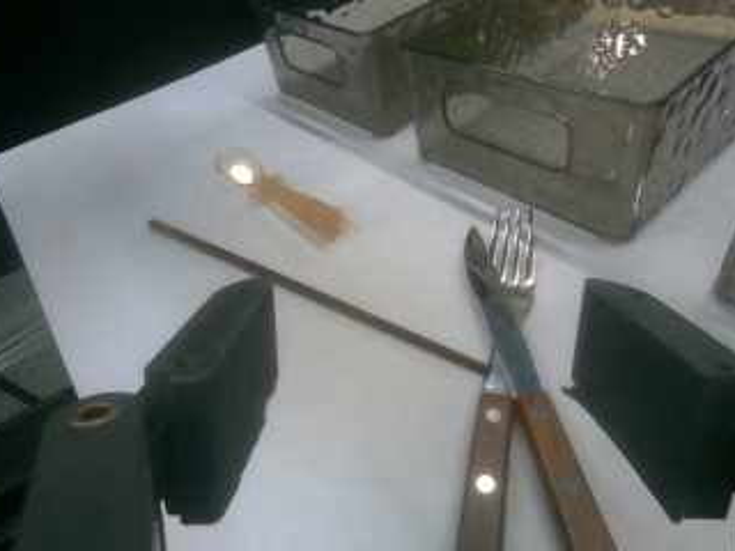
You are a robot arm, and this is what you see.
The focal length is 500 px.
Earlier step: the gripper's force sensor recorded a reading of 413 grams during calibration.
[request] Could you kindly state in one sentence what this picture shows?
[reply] The picture shows a gripper positioned over a white surface on which eating utensils lie in front of translucent bins.
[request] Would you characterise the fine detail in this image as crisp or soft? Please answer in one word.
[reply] Soft
[request] What's the 3D distance the knife at (520, 379) to the spot at (690, 448)? Use mm.
[reply] 130
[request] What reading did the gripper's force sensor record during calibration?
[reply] The force sensor recorded a reading of 413 grams.
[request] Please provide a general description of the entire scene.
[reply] Several utensils lie on a white surface, including a knife crossed over a fork, a thin brown stick and a small spoon with a transparent bowl. Translucent grey-brown containers stand behind them. Dark gripper fingers are visible at the left and right of the view.
[request] camera-to-fork at (508, 288) minus camera-to-knife at (520, 379)? Use mm.
[reply] 43
